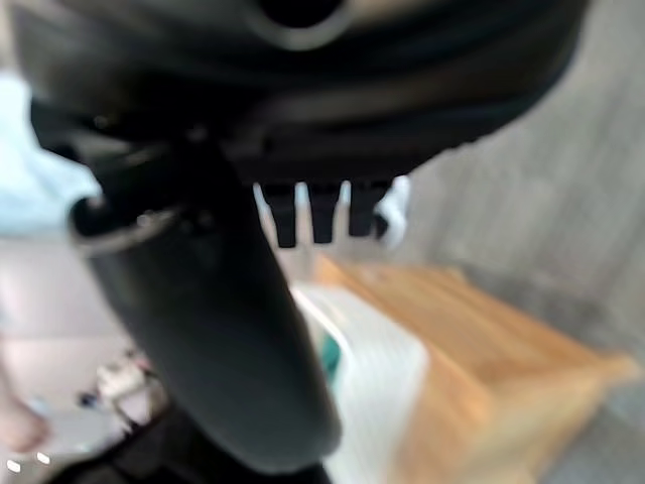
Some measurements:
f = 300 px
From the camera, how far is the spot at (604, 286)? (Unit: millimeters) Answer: Approximately 520 mm.
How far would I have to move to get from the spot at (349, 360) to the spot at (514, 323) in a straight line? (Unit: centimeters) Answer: Approximately 34.7 cm.
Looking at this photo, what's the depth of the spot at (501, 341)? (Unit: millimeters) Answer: Approximately 450 mm.
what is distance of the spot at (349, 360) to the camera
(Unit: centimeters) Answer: Approximately 34.7 cm.
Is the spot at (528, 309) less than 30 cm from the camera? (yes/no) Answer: No.
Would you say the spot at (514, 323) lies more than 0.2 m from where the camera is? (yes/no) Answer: Yes.
